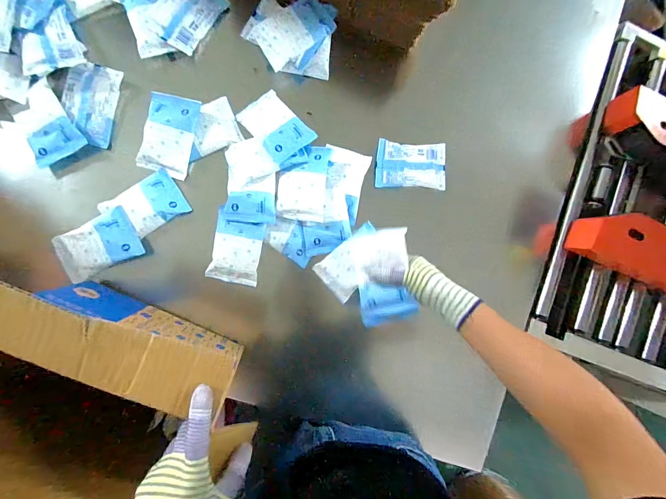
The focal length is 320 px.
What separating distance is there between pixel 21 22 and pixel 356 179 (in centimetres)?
59.2

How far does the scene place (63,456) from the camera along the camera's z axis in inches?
55.57

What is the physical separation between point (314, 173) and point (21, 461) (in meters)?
1.740

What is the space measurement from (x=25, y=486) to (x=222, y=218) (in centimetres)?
161.1

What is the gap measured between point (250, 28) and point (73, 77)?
1.006 ft

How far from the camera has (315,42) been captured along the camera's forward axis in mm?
567

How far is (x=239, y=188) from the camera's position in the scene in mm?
550

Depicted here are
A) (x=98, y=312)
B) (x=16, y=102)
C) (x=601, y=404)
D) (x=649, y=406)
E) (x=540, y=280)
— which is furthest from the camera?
(x=649, y=406)

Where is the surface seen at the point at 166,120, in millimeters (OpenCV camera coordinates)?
(-280, -217, 537)

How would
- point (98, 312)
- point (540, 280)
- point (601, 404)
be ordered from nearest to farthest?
point (601, 404) < point (98, 312) < point (540, 280)

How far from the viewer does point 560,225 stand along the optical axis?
26.47 inches

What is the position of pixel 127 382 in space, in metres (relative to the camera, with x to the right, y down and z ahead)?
(-0.197, 0.127, 0.306)

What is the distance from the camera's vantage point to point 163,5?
547 mm

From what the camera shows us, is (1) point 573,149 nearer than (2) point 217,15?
No

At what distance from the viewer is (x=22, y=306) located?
0.282 metres

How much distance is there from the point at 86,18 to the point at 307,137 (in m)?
0.434

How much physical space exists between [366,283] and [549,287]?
0.434m

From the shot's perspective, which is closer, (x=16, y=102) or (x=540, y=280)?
(x=16, y=102)

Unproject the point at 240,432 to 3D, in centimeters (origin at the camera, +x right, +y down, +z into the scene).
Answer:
(-10.5, 20.9, 36.5)

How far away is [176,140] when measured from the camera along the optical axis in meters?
0.542

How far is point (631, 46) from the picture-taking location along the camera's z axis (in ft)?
2.488

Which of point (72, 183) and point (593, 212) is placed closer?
point (72, 183)

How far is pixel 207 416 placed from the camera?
1.018 feet
